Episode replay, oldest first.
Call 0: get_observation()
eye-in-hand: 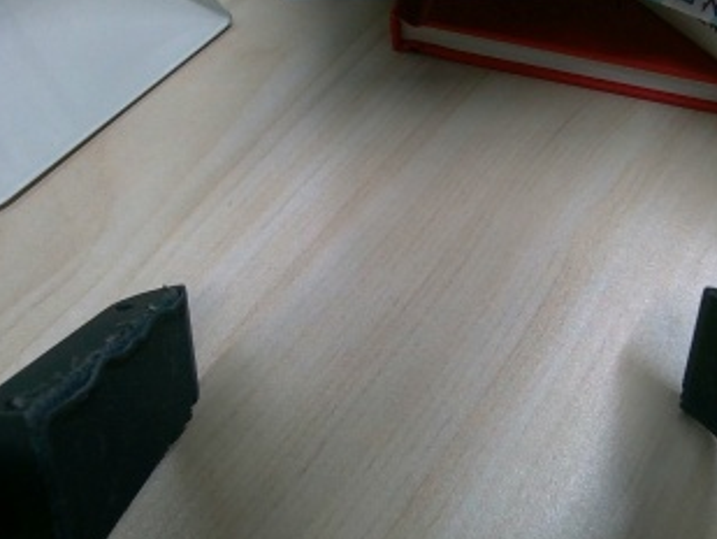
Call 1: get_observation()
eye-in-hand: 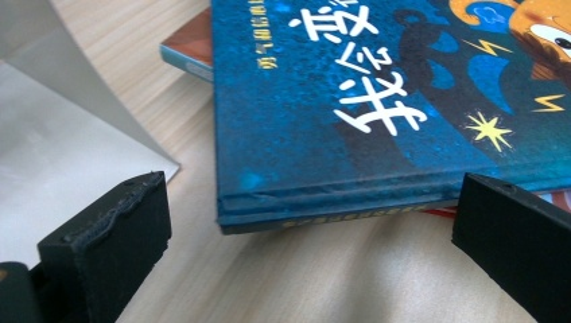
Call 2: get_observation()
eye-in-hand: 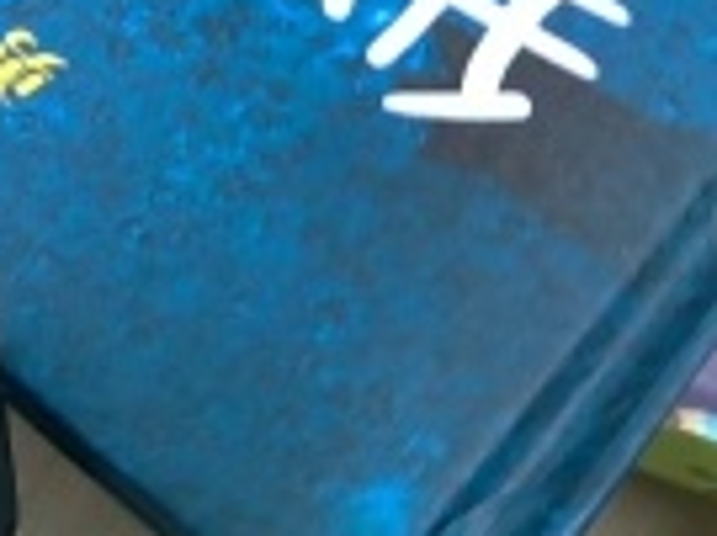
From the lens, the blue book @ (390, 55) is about 4.1 inches away.
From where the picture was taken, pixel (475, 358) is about 3.6 inches away.
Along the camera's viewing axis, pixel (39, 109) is 3.9 inches out.
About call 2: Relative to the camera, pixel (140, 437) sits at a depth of 3.4 inches.
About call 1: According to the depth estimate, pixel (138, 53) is 7.3 inches from the camera.
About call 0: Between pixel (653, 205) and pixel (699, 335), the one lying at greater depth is pixel (653, 205).
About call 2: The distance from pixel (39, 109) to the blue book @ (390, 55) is 1.2 inches.
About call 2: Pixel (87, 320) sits 3.5 inches from the camera.
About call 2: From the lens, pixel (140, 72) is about 4.0 inches away.
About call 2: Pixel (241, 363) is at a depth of 3.5 inches.
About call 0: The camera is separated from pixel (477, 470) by 3.5 inches.
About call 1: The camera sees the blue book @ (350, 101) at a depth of 4.1 inches.
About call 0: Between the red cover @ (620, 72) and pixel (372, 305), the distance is 3.4 inches.
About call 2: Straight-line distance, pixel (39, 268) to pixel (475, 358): 1.4 inches.
